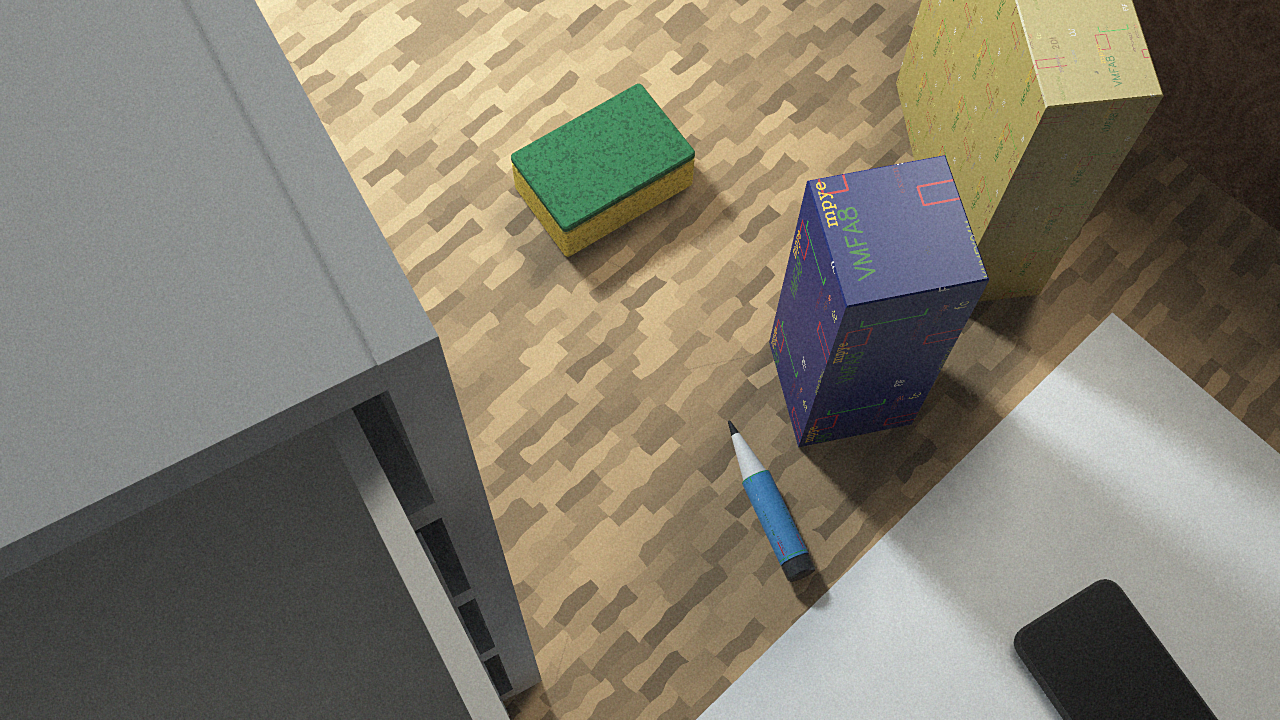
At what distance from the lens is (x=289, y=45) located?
937mm

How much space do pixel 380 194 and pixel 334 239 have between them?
1.809ft

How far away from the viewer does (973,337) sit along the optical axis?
85.6 cm

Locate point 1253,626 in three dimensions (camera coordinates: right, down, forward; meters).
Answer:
(0.347, 0.151, 0.785)

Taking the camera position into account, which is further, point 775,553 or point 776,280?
point 776,280

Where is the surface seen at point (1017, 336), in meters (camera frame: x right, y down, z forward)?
(0.233, -0.014, 0.857)

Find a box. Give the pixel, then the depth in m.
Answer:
(1027, 118), 0.690 m

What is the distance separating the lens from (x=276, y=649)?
421 millimetres

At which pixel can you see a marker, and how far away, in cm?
(772, 512), 79.3 cm

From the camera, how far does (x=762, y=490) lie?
79.8 cm

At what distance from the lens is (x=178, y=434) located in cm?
33.3

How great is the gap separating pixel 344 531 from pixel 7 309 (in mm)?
130

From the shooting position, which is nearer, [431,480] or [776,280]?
[431,480]

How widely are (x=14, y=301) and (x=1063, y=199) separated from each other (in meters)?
0.565

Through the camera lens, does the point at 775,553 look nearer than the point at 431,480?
No

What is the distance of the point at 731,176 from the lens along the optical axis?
90.0 cm

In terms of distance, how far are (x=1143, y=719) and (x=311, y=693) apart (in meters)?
0.513

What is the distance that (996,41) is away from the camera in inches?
28.45

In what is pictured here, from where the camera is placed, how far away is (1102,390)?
2.760 feet
